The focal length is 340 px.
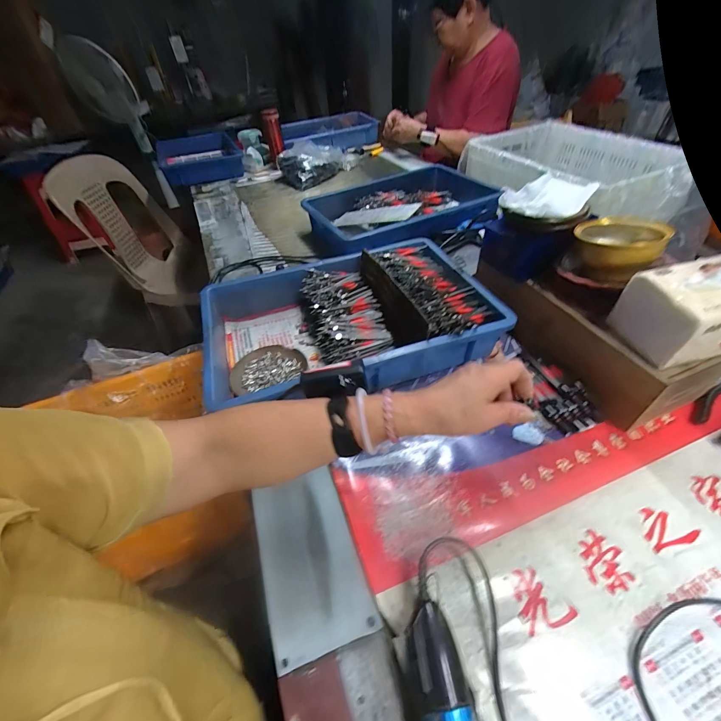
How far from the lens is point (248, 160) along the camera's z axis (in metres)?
1.297

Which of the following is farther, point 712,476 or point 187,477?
point 712,476

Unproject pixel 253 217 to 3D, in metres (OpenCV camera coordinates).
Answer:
(-0.318, -0.426, 1.005)

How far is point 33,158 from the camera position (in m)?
1.882

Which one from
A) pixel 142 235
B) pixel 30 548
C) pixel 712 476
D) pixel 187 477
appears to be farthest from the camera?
pixel 142 235

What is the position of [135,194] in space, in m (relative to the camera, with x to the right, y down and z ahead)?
(-0.853, -0.631, 1.283)

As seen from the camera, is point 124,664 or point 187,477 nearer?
point 124,664

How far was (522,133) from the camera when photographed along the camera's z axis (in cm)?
111.1

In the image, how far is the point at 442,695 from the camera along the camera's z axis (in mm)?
267

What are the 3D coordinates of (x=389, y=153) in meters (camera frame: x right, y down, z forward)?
(0.113, -0.815, 1.331)

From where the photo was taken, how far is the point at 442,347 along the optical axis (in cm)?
46.4

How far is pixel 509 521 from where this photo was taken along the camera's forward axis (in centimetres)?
36.5

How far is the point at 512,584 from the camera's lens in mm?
326

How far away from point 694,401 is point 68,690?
2.185 ft

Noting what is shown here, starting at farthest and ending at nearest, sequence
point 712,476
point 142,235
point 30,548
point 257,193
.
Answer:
point 142,235
point 257,193
point 712,476
point 30,548

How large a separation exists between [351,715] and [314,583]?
0.096m

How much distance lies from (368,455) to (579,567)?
0.793 ft

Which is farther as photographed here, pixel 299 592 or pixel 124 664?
pixel 299 592

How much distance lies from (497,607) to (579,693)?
0.076 metres

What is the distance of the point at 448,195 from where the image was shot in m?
0.942

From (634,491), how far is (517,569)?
170 mm

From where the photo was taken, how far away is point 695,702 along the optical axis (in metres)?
0.266

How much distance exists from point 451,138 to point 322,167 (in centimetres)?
44.5
